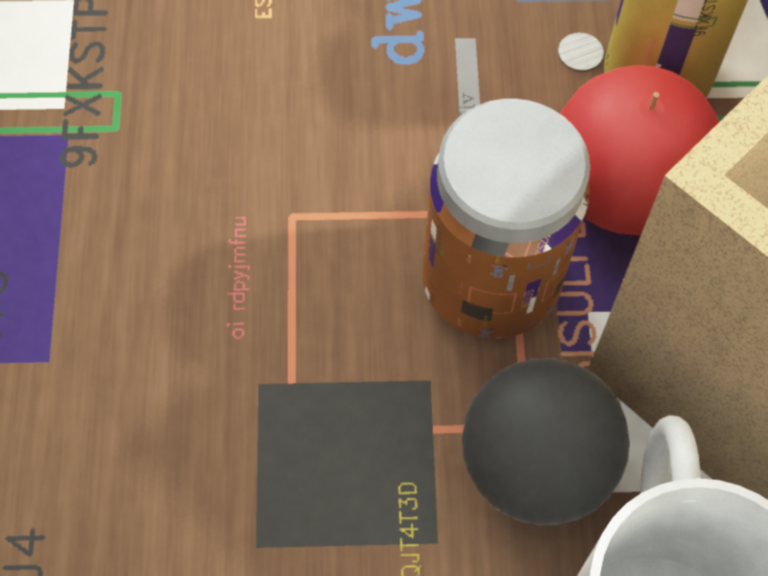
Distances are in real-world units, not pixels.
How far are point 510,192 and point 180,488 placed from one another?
0.616ft

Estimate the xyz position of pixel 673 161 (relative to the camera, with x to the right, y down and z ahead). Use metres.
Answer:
(0.121, -0.053, 0.562)

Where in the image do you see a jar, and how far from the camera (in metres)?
[503,216], 0.502 metres

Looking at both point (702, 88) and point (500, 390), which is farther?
point (702, 88)

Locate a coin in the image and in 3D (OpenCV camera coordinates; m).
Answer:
(581, 52), at (0.097, -0.115, 0.659)

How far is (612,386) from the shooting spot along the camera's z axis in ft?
1.90

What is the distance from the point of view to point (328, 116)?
64.3cm

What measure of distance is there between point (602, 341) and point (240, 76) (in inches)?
8.85

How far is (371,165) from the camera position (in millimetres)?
632

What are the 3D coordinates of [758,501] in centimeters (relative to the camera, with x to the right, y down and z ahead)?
(12.8, 7.3, 46.1)

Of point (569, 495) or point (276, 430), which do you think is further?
point (276, 430)

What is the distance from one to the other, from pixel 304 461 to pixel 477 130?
160mm

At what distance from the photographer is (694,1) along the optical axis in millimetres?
561

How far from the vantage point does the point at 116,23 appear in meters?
0.67

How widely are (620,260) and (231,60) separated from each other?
0.694 feet

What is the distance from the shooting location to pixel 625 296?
0.51 metres

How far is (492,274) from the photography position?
0.53 metres

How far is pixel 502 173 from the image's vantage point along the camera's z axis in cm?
51.0

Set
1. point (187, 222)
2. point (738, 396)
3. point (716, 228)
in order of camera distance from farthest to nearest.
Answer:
point (187, 222) > point (738, 396) > point (716, 228)
